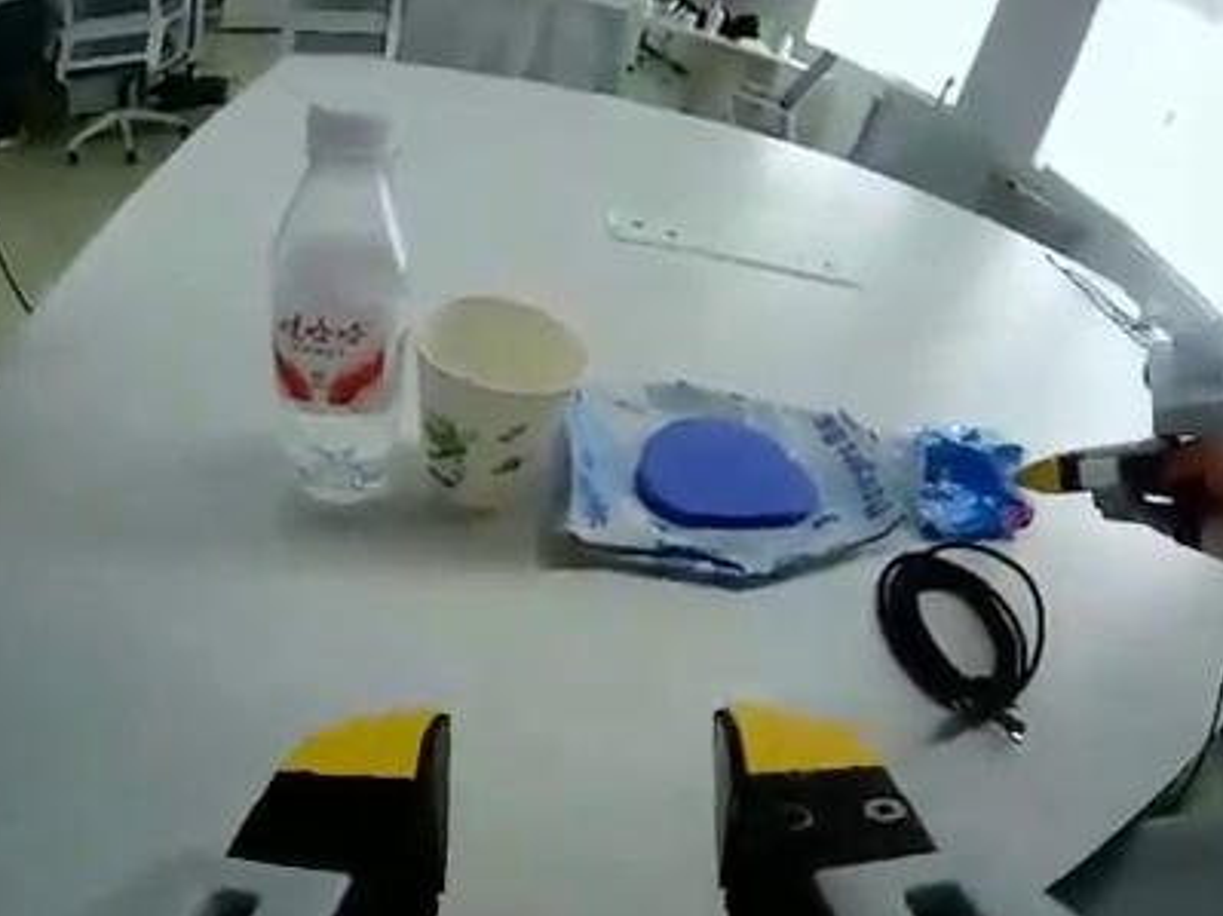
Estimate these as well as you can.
Horizontal position check: is the blue disc right or left of the paper cup in the image?
A. left B. right
B
Is the paper cup over 4 centimetres wide?
A. Yes B. No
A
